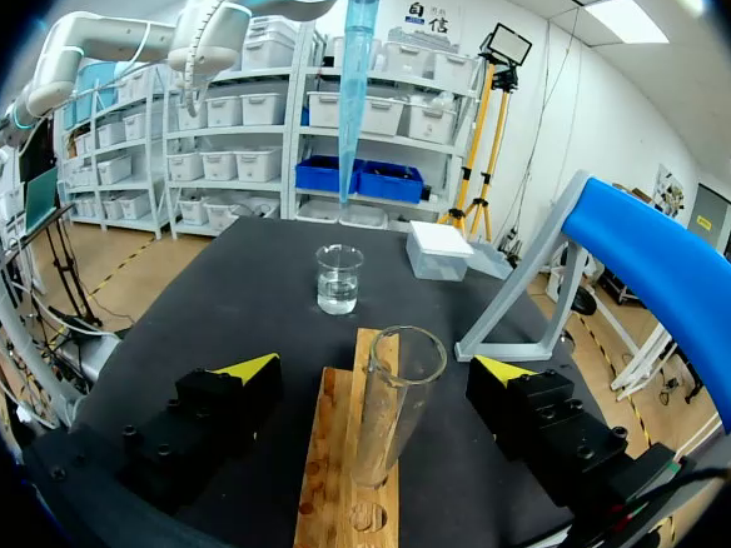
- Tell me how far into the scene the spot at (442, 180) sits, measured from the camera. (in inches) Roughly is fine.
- 84in or so.
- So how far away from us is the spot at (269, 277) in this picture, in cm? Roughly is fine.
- I'd estimate 44cm.
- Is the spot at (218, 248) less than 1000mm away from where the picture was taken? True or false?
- True.
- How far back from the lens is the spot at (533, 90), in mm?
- I'd estimate 1584mm.
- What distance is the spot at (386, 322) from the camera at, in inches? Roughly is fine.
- 15in.
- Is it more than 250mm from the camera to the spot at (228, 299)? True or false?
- True.
